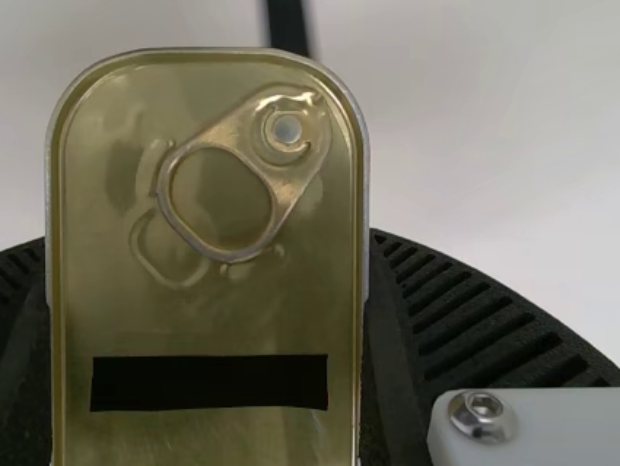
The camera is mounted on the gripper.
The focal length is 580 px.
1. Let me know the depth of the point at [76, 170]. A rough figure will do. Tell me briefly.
Around 9 cm.
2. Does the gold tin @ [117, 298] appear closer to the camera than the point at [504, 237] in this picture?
Yes.
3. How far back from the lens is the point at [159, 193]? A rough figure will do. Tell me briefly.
Its depth is about 9 cm.
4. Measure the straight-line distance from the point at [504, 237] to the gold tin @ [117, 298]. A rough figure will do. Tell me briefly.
~18 cm
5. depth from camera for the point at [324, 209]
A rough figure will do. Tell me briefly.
The camera is 10 cm from the point at [324, 209].
